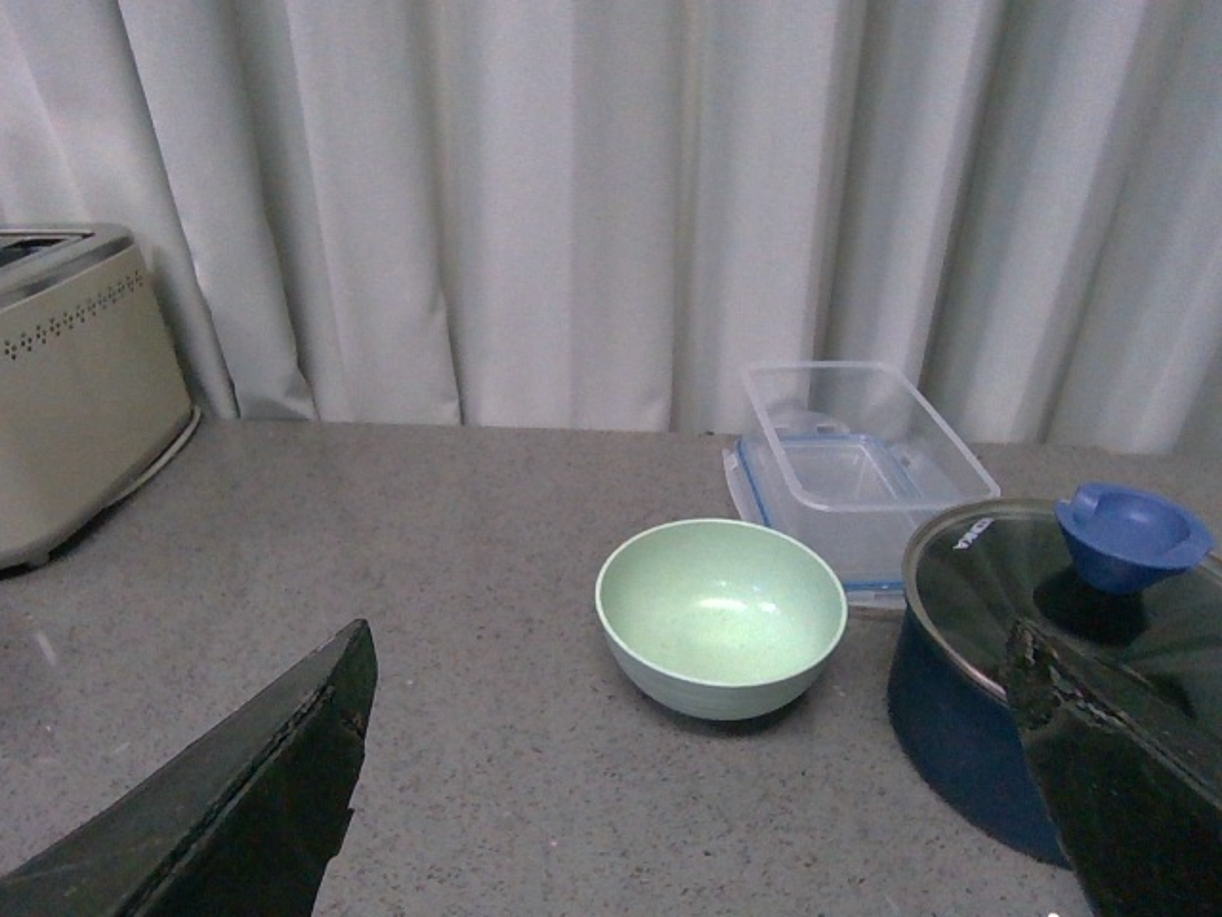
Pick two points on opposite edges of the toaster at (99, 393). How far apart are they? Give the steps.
Actual size ≈ 23.0 cm
Edges: (99, 226), (99, 512)
Size in the image = 512 - 226 = 286 px
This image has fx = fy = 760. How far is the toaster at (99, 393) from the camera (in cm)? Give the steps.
Distance from the camera = focal length · actual size / size in the image = 760 · 23.0 / 286 = 61.1 cm
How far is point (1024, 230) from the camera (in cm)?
59.7
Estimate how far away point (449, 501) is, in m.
0.605
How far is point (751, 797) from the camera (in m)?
0.370
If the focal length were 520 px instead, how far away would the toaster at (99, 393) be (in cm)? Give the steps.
Distance from the camera = focal length · actual size / size in the image = 520 · 23.0 / 286 = 41.8 cm
